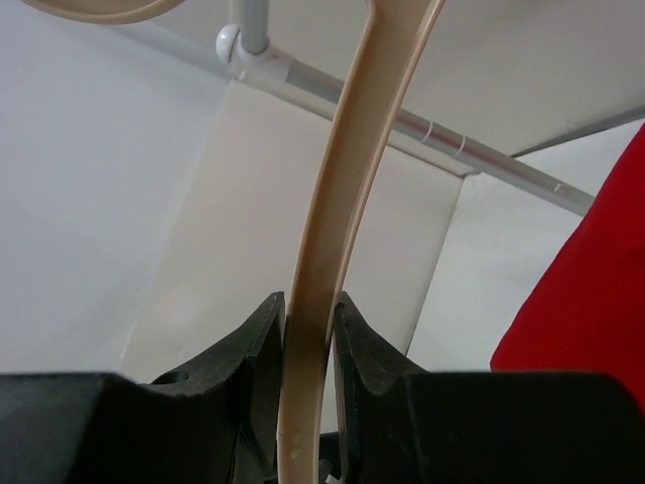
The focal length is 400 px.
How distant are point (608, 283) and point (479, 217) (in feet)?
2.224

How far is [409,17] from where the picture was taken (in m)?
0.096

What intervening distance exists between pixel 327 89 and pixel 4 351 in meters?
0.915

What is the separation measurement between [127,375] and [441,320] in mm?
687

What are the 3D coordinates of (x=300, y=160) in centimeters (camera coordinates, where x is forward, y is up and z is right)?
(88.3, 18.6, -5.2)

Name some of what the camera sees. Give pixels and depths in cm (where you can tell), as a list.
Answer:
- trousers [595, 292]: 16.4 cm
- hanger [333, 232]

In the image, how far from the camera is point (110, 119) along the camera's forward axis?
0.834 meters

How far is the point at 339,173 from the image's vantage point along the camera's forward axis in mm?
107

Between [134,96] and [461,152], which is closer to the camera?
[461,152]

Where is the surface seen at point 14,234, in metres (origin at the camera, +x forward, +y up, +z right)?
(0.823, 0.022, -0.648)

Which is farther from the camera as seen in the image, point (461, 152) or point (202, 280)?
point (202, 280)

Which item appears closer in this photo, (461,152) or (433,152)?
(461,152)

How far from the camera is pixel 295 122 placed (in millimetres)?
877

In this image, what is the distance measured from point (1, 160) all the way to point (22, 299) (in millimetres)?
292

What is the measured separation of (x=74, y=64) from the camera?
819 millimetres

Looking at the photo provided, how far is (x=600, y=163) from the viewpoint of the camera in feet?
1.759

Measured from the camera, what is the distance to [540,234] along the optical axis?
1.992 feet

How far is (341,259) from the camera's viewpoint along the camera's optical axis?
11.2 centimetres
